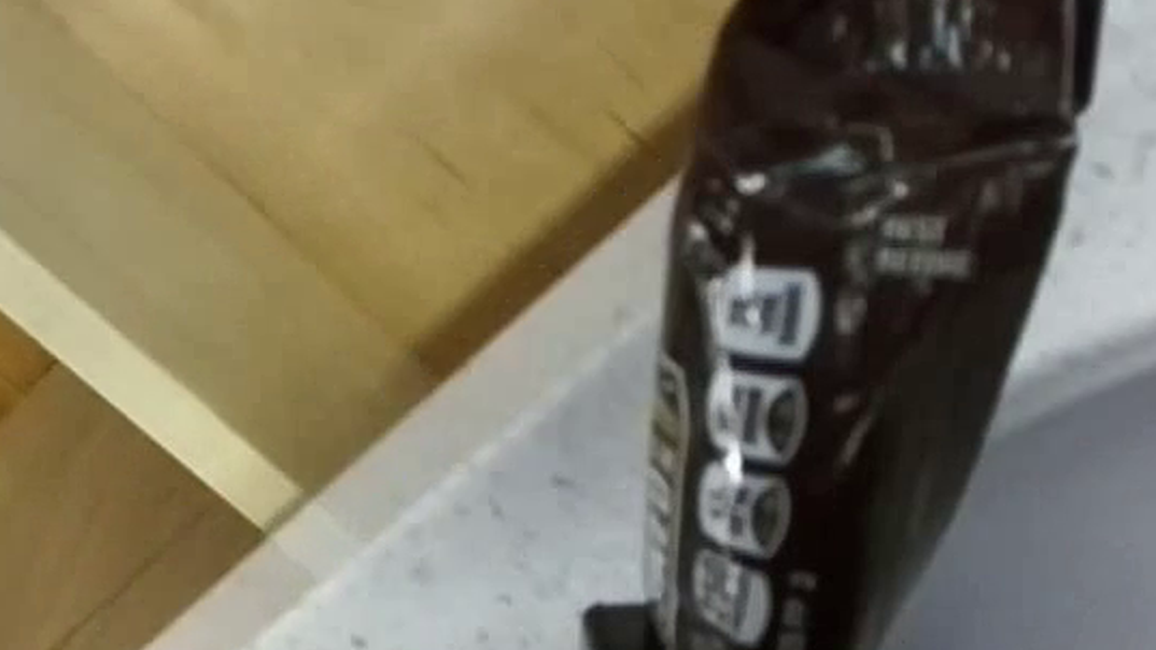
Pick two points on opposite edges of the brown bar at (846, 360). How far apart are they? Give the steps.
Actual size ≈ 2.6 cm
Edges: (663, 318), (999, 396)
Apparent size = √((999 − 663)² + (396 − 318)²) = 345 px
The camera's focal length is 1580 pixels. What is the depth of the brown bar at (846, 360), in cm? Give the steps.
Distance = focal length × actual size / apparent size = 1580 × 2.6 / 345 = 11.9 cm
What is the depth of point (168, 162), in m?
0.351
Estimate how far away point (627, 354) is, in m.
0.212
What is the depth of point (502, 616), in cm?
23.4
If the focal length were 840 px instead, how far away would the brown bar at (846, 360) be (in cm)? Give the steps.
Distance = focal length × actual size / apparent size = 840 × 2.6 / 345 = 6.3 cm
